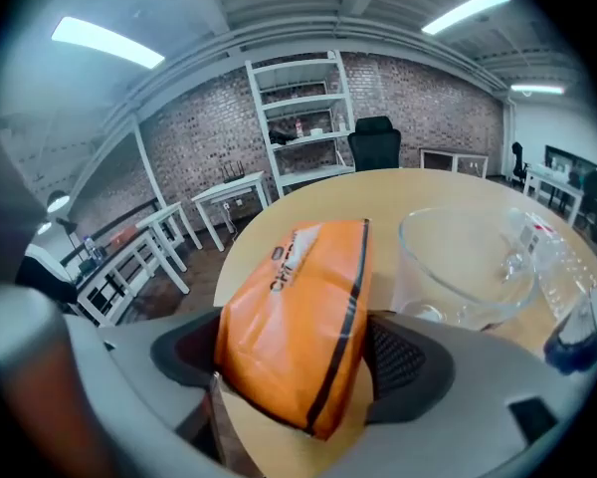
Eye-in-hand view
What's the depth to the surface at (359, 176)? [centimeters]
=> Somewhere near 63.6 centimeters.
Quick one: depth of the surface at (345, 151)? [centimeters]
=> I'd estimate 203.4 centimeters.
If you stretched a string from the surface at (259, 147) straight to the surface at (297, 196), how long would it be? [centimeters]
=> I get 193.8 centimeters.
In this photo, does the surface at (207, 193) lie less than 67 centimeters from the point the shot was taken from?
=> No
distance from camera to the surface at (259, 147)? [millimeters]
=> Maybe 1962 millimeters.
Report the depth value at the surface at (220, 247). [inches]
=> Maybe 71.3 inches.
